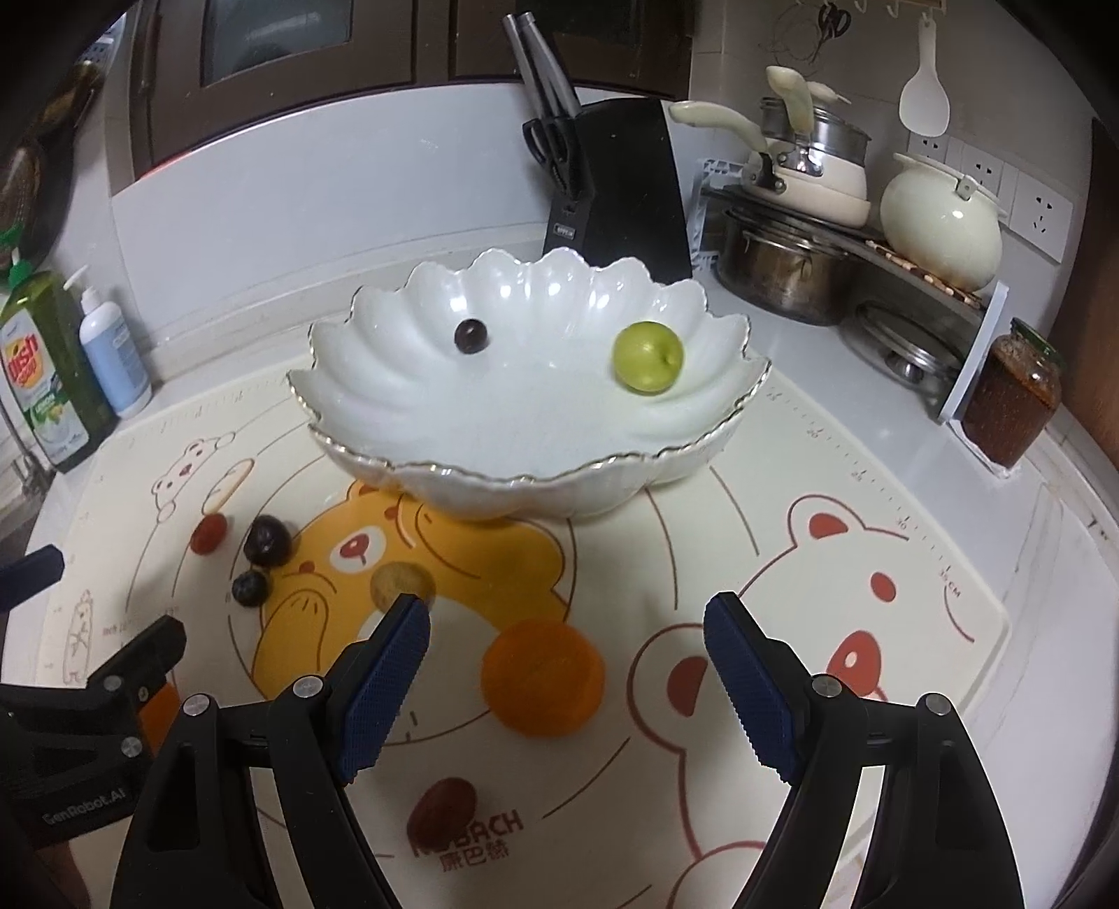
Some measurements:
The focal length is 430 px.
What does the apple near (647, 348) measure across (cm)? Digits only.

4.9

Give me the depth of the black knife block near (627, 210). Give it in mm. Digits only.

379

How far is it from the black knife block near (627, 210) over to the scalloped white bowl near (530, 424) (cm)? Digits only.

28.0

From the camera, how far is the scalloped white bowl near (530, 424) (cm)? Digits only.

27.1

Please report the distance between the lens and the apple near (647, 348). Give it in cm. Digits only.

27.1

